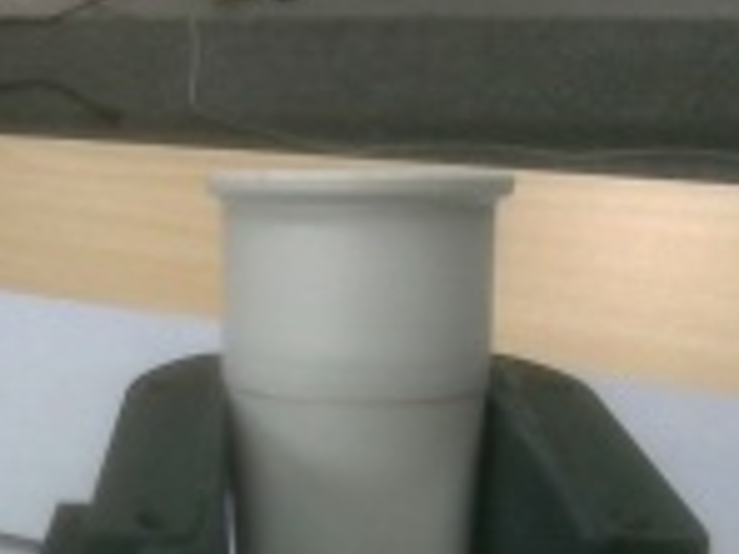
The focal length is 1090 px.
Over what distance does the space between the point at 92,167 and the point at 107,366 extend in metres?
0.13

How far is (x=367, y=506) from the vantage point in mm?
78

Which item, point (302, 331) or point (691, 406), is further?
point (691, 406)

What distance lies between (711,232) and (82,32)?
158.4cm

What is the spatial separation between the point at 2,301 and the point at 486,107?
1.33 m

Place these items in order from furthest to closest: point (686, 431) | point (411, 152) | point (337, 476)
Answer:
point (411, 152) → point (686, 431) → point (337, 476)

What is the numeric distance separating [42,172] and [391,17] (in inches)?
51.56

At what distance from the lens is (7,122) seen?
1728 millimetres

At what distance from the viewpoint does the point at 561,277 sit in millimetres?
336

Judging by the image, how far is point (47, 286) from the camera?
0.37 metres

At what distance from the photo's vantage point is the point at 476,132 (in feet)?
5.29

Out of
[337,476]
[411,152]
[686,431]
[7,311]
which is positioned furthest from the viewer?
[411,152]

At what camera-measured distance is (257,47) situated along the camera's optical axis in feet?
5.54

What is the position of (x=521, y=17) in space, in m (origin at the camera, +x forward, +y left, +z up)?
(1.618, -0.211, 0.367)

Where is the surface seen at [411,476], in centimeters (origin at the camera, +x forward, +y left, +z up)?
(7.9, -0.3, -1.5)

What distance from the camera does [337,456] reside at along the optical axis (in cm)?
7.8

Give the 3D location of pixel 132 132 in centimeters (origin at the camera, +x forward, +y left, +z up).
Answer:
(172.8, 38.2, 23.0)

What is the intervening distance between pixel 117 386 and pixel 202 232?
0.291ft

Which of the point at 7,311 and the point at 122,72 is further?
the point at 122,72

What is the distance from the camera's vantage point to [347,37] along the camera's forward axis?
1647mm

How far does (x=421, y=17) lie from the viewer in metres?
1.66

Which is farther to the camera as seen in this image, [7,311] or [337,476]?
[7,311]
